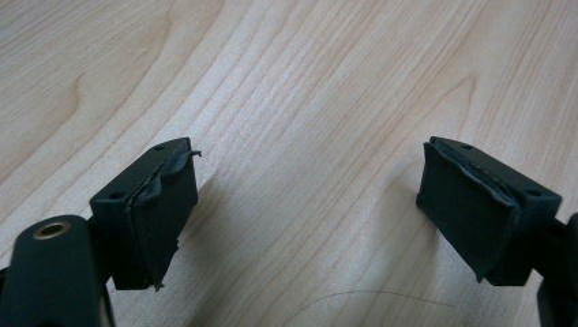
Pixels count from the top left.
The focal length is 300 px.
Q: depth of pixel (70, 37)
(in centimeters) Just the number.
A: 13.3
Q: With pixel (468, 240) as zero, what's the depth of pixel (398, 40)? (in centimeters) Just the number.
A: 6.0
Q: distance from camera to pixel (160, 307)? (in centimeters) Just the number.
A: 9.1
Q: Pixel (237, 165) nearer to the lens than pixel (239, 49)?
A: yes
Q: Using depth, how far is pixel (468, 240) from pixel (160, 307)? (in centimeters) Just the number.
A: 9.0
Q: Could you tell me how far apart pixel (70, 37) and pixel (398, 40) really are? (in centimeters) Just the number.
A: 14.9
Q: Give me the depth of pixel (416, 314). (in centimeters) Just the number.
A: 8.7
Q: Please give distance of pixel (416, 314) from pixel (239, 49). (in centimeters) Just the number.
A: 12.0
